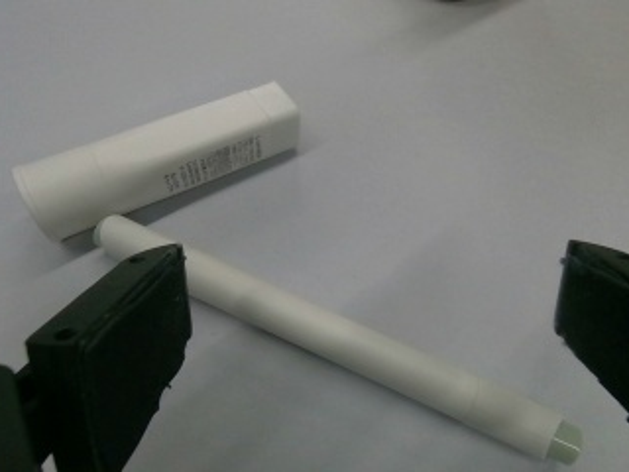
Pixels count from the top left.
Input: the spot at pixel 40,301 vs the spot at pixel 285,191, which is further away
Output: the spot at pixel 285,191
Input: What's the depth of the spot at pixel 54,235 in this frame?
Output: about 12.9 cm
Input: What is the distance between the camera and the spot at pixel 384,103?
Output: about 18.3 cm
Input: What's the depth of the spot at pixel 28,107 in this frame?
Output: about 17.2 cm
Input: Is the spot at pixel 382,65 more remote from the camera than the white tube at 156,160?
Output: yes
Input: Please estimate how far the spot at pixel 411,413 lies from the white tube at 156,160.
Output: about 10.7 cm
